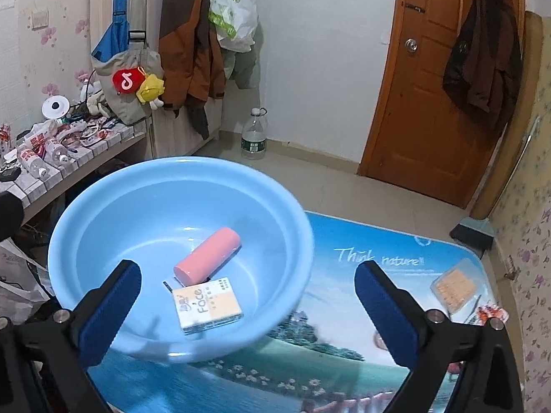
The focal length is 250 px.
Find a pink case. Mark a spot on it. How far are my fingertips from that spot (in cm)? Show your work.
Where the fingertips would meet: pixel (250, 256), depth ≈ 12.9 cm
Pink case: pixel (192, 271), depth ≈ 26.6 cm
Forward = object depth − fingertip depth = 26.6 − 12.9 = 13.7 cm
Right of the fingertips ≈ -6.2 cm
Down from the fingertips ≈ 5.8 cm
Total distance = √(forward² + right² + down²) = √(13.7² + (-6.2)² + 5.8²) = 16.1 cm
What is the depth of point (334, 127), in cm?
153.4
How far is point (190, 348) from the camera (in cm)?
13.4
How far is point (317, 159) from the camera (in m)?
1.670
